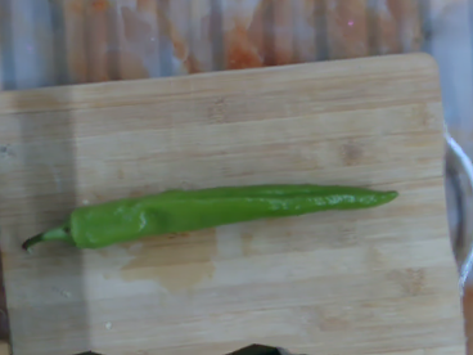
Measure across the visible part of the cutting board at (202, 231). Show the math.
True size ≈ 33.2 cm
Endpoints: (3, 250), (444, 210)
Apparent size = sqrt((444 - 3)^2 + (250 - 210)^2) = 443 px
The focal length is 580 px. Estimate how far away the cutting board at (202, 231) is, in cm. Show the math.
Depth = focal length * true size / apparent size = 580 * 33.2 / 443 = 43.5 cm
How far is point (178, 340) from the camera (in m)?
0.435
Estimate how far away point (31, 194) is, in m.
0.431
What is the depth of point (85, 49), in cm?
44.6
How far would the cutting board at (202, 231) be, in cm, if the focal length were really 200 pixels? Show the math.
Depth = focal length * true size / apparent size = 200 * 33.2 / 443 = 15.0 cm
